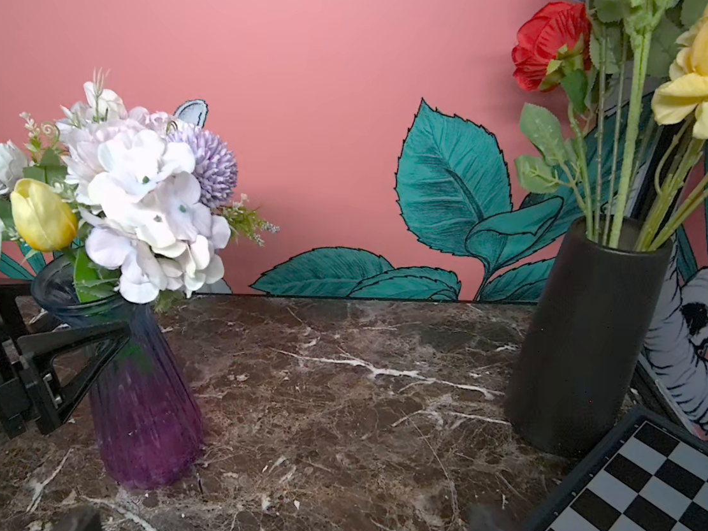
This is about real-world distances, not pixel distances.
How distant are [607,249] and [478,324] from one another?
0.28 metres

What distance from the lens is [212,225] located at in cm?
26.0

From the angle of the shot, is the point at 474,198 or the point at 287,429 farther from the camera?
the point at 474,198

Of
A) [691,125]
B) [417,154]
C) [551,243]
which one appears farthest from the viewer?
[551,243]

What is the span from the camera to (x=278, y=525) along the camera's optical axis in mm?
385

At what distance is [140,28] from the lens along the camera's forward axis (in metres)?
0.53

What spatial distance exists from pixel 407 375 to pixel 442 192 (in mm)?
252

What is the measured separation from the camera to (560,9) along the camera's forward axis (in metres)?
0.45

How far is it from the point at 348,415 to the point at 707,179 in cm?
36.4

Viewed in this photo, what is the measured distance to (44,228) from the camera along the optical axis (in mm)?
231

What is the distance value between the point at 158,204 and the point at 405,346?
432 millimetres

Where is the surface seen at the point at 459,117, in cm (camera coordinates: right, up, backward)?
(13.2, 18.0, -60.0)

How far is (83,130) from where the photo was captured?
25.2 cm

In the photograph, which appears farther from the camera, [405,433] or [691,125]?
[405,433]

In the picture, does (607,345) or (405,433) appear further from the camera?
(405,433)

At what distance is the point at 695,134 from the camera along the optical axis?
32.8 centimetres

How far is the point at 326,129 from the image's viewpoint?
23.73 inches

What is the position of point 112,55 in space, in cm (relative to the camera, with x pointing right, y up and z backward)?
(-33.1, 26.8, -54.6)

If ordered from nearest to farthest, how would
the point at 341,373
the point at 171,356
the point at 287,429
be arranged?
1. the point at 171,356
2. the point at 287,429
3. the point at 341,373

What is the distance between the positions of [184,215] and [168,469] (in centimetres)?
27.2

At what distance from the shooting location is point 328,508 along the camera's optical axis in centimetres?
40.4

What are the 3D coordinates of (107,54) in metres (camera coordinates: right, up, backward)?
(-0.338, 0.270, -0.546)

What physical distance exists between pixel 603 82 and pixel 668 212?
0.12 m
